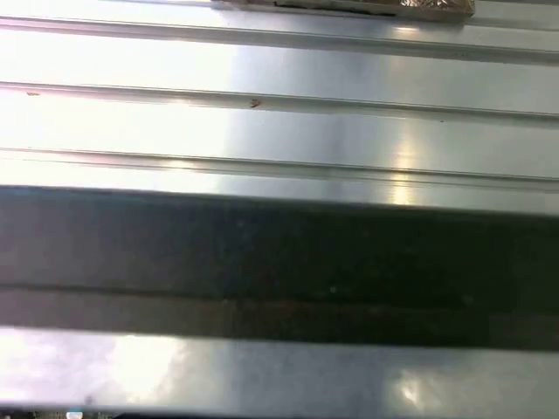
Give me the range from the camera to the spot at pixel x=328, y=166.
20.7 centimetres
Give me the range from the camera to the spot at pixel x=540, y=145.
21.0 centimetres
What's the distance from my viewpoint to the spot at pixel x=210, y=87?
20.8 centimetres
